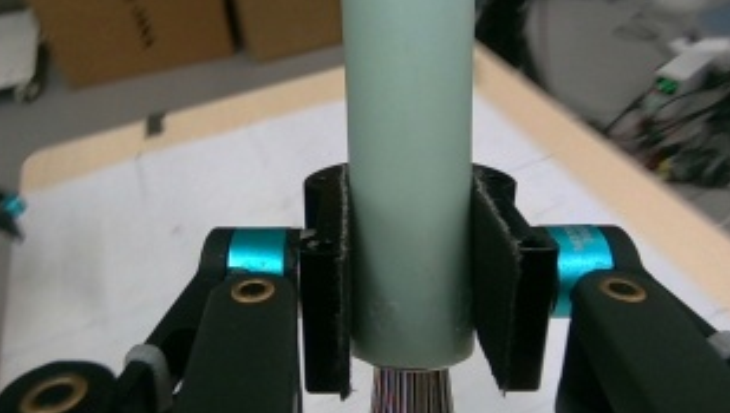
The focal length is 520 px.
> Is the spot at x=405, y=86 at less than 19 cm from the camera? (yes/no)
Yes.
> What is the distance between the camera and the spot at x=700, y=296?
From where the picture was taken, the spot at x=700, y=296 is about 39.9 cm away.
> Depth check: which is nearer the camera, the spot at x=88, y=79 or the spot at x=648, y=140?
From the camera's viewpoint, the closer of the spot at x=88, y=79 and the spot at x=648, y=140 is the spot at x=648, y=140.
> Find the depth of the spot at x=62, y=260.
The spot at x=62, y=260 appears at a camera distance of 44.9 cm.
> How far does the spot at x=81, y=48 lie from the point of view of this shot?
From where the picture was taken, the spot at x=81, y=48 is about 181.8 cm away.
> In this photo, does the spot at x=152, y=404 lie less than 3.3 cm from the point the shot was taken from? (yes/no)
No.
